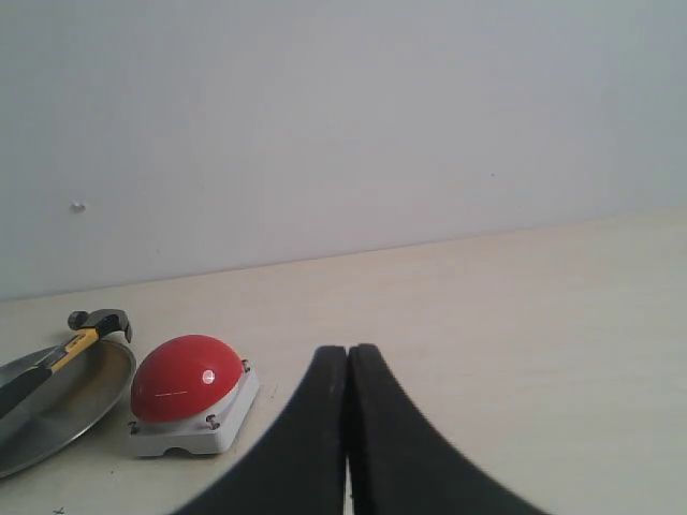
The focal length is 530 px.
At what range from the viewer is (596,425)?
37.5cm

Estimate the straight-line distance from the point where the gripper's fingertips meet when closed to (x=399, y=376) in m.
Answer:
0.358

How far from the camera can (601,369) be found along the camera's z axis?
42.6 cm

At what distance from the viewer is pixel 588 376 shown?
16.63 inches

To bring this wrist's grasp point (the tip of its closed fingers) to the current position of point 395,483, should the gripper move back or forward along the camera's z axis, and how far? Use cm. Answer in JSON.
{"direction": "back", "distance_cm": 5.3}

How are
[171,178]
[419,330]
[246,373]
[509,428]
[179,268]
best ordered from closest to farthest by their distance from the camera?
[509,428] → [246,373] → [419,330] → [171,178] → [179,268]

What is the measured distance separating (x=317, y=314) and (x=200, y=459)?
8.26 inches

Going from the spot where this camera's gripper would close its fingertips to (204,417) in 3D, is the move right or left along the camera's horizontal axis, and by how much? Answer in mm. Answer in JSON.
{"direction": "left", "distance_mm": 106}

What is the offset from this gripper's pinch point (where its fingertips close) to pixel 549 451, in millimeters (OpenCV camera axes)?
(139, 112, 242)

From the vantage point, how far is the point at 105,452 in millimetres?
443

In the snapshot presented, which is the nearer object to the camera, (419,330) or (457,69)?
(419,330)

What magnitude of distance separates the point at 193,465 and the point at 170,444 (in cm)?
2.4

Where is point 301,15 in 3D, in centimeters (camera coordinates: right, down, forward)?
(-4.6, -25.0, 60.1)

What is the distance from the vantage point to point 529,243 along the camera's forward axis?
2.149 ft

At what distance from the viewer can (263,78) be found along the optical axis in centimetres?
63.4

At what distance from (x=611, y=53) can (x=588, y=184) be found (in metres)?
0.155

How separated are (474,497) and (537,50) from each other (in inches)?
24.58

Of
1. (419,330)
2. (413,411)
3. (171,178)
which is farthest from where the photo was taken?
(171,178)

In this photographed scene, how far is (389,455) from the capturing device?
0.244 feet

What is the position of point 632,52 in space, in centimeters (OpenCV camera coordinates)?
(32.5, -20.6, 59.6)

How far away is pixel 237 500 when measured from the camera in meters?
0.063

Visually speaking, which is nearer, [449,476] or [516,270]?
[449,476]

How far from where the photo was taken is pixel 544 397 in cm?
40.9

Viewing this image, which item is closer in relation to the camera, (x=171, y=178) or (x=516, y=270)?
(x=516, y=270)

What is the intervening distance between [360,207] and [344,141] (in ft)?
0.300

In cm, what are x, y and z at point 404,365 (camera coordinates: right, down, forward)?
(5.6, 11.6, 47.7)

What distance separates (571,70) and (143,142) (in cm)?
52.4
